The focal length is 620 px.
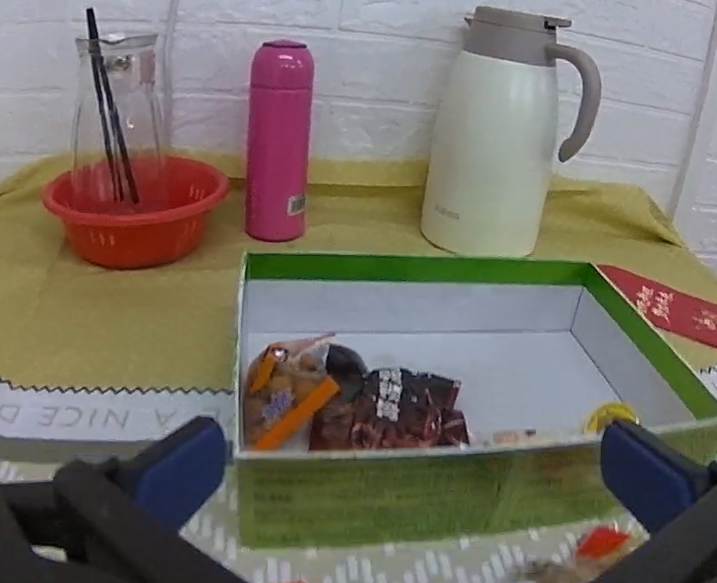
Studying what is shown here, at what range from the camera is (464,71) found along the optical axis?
1.944ft

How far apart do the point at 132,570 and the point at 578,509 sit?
1.012 feet

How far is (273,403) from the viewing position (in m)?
0.357

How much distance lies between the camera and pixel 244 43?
24.60 inches

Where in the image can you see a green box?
[653, 362]

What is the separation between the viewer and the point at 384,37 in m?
0.642

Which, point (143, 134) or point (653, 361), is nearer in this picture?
point (653, 361)

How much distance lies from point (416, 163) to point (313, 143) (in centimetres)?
12.3

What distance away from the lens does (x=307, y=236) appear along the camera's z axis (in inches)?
25.95

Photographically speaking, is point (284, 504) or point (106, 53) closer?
point (284, 504)

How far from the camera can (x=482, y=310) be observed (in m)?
0.495

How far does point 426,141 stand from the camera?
707 mm

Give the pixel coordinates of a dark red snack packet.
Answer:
(394,413)

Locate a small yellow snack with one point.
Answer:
(611, 413)

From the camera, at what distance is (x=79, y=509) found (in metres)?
0.080

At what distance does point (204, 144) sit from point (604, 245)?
488 millimetres

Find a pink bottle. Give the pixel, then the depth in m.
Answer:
(280,141), 0.595 m

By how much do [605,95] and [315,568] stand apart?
65.2cm

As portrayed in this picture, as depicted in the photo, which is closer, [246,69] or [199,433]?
[199,433]

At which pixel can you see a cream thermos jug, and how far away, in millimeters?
(498, 137), 592 millimeters

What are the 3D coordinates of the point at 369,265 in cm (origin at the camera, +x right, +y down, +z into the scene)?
(0.8, -2.0, 46.4)

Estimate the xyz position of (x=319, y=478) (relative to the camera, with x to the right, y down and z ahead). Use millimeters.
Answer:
(-19, 86, 279)

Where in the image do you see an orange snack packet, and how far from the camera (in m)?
(281,387), 0.356 m
